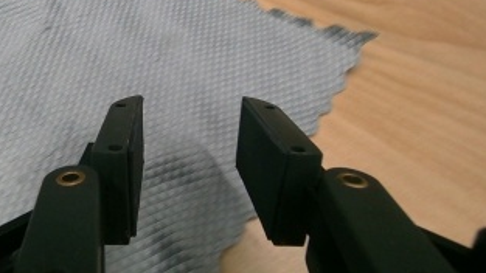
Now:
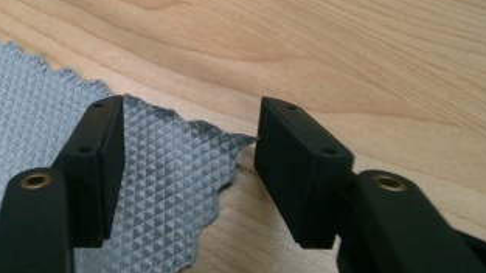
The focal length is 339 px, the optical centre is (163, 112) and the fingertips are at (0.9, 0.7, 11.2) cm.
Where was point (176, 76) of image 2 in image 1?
[307, 5]
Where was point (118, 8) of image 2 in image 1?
out of view
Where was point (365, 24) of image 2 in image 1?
out of view
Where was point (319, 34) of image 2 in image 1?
out of view
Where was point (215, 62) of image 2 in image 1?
[333, 0]
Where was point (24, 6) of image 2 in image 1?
out of view
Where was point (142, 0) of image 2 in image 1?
out of view
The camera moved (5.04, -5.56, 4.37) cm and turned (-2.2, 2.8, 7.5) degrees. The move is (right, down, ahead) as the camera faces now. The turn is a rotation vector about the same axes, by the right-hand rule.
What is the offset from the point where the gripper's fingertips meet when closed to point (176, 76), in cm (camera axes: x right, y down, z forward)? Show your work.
Match in image 1: (307, 5)
Lens distortion: small
Without the rotation = (307, 5) rotated by (2.2, -2.8, -7.5) degrees = (274, -24)
Parallax in y = -24 - 76 = -100 px
Pixels from centre = -24 - 112 = -136 px
Depth = (focal length * move down - pixels from centre * move ahead) / parallax = (339 * (-5.56) - (-136) * 4.37) / (-100) = (-1884.84 - (-594.32)) / (-100) = -1290.52 / (-100) = 12.9 cm
Right of the camera = (x - centre x) * depth / focal length = (176 - 163) * 12.9 / 339 = 0.5 cm
Down from the camera = (y - centre y) * depth / focal length = (76 - 112) * 12.9 / 339 = -1.4 cm
Offset = (right, down, depth) - fingertips = (0.5, -1.4, 12.9) - (0.9, 0.7, 11.2) = (-0.4, -2.1, 1.7) cm
Between the fingers? no
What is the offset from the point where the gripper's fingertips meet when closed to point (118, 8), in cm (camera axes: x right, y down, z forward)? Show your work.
Match in image 1: out of view, so can't triangulate
Depth by eye ~ 14.5 cm
Right of the camera = (x - centre x) * depth / focal length = (118 - 163) * 14.5 / 339 = -1.9 cm
Down from the camera = (y - centre y) * depth / focal length = (8 - 112) * 14.5 / 339 = -4.4 cm
Offset = (right, down, depth) - fingertips = (-1.9, -4.4, 14.5) - (0.9, 0.7, 11.2) = (-2.8, -5.1, 3.3) cm
Between the fingers? no
